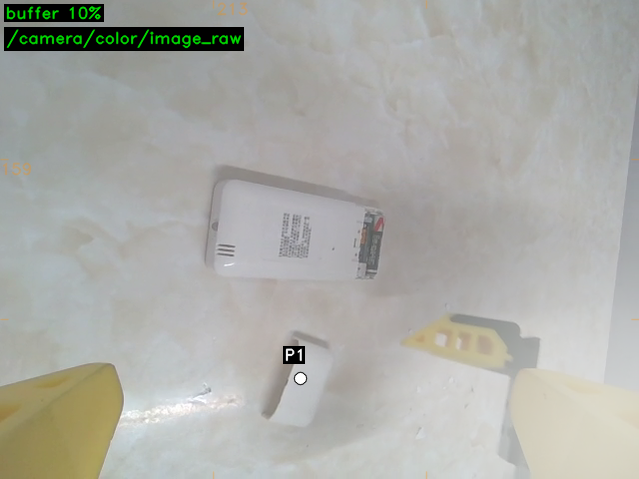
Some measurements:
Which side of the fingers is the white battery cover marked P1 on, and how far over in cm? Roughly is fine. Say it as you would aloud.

Left by one centimetre.

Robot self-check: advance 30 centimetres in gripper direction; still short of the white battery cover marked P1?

No.

